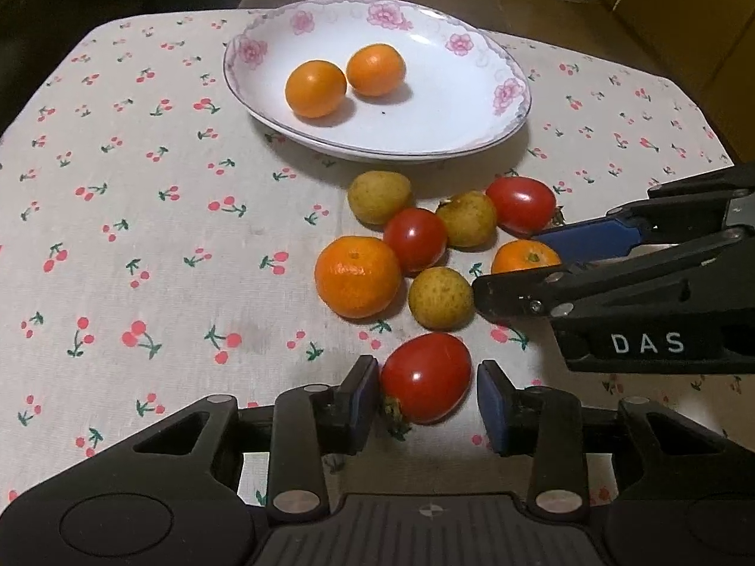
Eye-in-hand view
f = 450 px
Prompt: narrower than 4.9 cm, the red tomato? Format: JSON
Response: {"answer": true}

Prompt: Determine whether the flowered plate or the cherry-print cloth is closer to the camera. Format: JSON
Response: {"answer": "cherry-print cloth"}

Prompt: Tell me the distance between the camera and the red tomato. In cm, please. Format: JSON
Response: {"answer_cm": 14.1}

